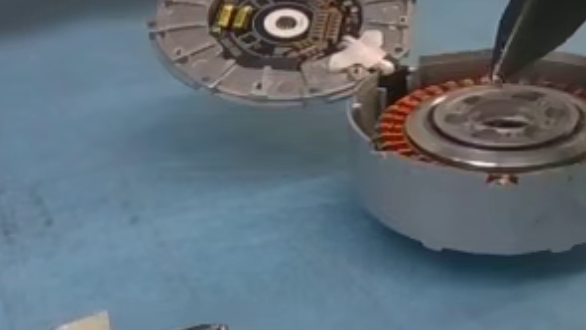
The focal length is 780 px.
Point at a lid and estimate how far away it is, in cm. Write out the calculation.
Location: (273, 20)
Opposite edges: (158, 14), (410, 26)
Size in the image = sqrt((410 - 158)^2 + (26 - 14)^2) = 252 px
Actual size ≈ 8.8 cm
Distance from the camera = focal length * actual size / size in the image = 780 * 8.8 / 252 = 27.2 cm
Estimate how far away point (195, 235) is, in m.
0.248
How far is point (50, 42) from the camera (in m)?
0.406
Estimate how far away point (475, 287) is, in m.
0.219
